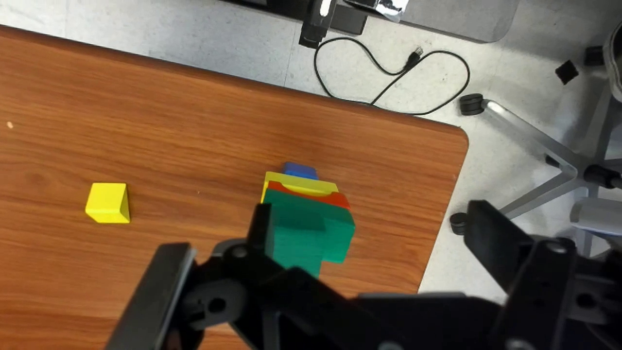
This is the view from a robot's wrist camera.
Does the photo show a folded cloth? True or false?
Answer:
false
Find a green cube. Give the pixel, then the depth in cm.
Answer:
299,248, 20 cm
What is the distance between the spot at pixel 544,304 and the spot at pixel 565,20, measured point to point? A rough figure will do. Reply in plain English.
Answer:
I'd say 135 cm.
